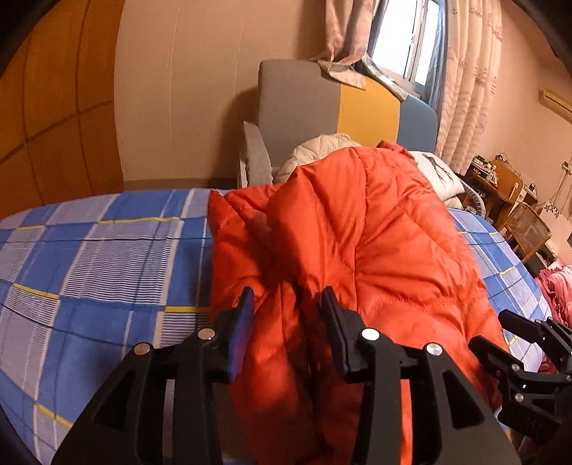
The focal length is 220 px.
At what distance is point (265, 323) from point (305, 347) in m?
0.024

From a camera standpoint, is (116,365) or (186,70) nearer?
(116,365)

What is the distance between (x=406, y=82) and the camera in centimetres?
110.0

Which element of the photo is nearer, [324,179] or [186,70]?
[324,179]

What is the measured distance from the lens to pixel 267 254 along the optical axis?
13.5 cm

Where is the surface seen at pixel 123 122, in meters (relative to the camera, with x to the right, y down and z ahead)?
(-1.040, -0.757, 0.979)

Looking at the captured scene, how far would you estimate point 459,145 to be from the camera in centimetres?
120.1

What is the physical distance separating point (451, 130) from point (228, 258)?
1.770m

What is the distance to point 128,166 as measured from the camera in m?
1.183

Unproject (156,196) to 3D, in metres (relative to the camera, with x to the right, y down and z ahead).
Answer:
(-0.235, -0.079, 0.348)

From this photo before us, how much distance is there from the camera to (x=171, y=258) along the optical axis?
9.91 inches

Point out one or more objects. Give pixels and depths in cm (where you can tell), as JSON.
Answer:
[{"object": "puffy orange quilted jacket", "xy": [375, 250], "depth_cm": 13.2}, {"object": "wicker chair", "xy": [526, 225]}, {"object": "blue checked bedsheet", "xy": [89, 268]}, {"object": "white quilted garment", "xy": [322, 146], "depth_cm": 79.5}]

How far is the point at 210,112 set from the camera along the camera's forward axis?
3.575 ft

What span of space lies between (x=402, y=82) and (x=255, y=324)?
5.764ft

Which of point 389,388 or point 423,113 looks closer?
point 389,388

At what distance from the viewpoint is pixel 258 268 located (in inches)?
5.14

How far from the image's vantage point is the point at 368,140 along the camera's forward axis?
100.1 centimetres

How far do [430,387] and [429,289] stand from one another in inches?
3.43
